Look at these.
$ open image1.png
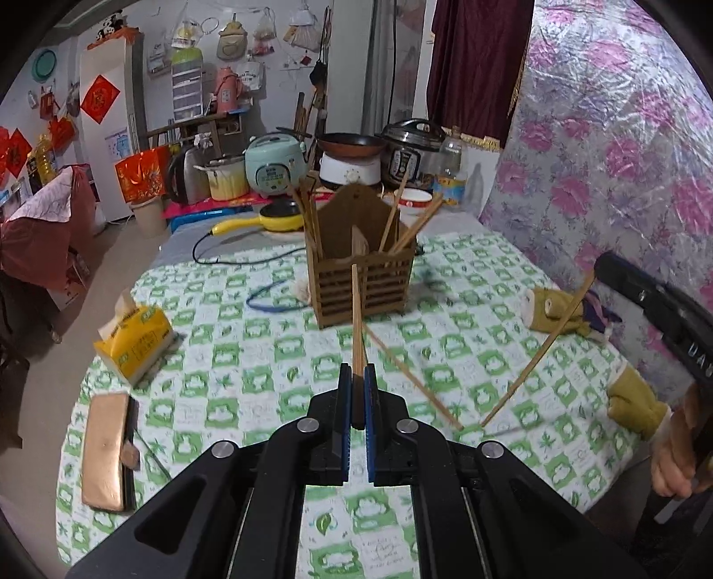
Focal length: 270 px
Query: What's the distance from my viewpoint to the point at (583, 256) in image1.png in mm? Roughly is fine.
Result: about 492 mm
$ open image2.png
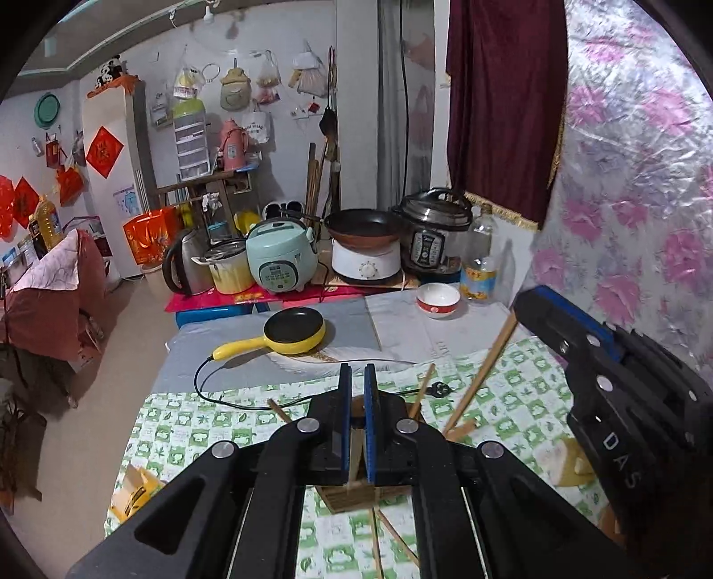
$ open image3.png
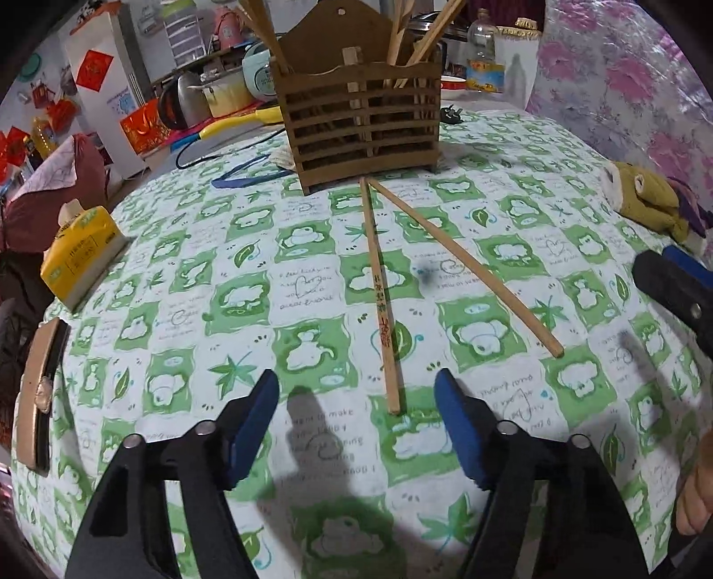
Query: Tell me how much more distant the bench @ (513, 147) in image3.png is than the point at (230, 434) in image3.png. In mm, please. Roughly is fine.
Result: about 216 mm
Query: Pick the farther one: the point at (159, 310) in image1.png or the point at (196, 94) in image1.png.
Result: the point at (196, 94) in image1.png
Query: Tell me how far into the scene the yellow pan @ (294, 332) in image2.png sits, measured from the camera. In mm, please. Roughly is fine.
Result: about 631 mm
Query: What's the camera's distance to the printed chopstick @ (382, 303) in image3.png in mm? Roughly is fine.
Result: about 155 mm
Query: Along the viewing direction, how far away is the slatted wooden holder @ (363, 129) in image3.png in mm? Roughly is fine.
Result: about 206 mm
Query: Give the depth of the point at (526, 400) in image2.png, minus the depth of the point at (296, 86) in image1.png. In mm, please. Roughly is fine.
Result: -1259 mm
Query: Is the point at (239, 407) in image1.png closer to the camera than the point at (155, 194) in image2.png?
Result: yep
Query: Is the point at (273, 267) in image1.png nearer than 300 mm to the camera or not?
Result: nope
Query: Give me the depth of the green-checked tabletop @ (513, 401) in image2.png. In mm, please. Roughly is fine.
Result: about 455 mm
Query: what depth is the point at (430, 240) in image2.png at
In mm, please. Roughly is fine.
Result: about 807 mm
